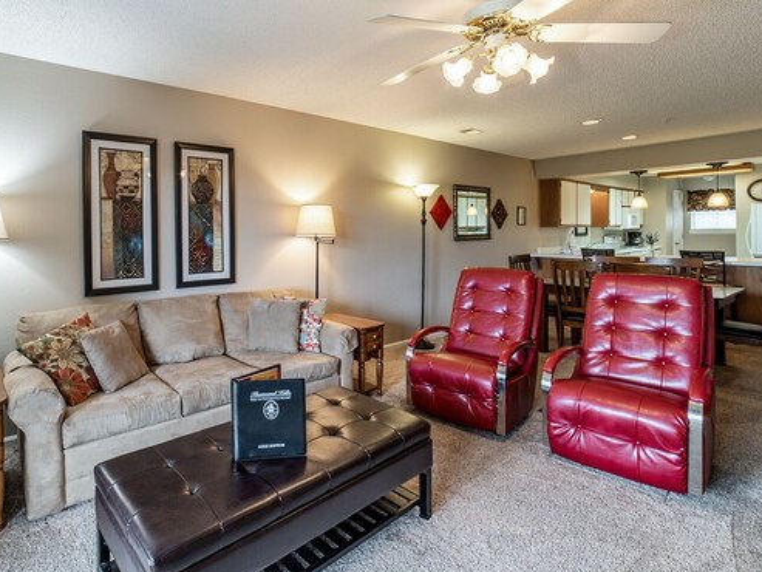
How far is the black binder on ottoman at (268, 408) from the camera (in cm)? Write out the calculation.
Edges: (273, 365), (273, 460)
Real size ≈ 37.2 cm
Size in pixels = 460 - 365 = 95 px
Focal length ≈ 480 px
Depth = focal length × real size / size in pixels = 480 × 37.2 / 95 = 188.0 cm
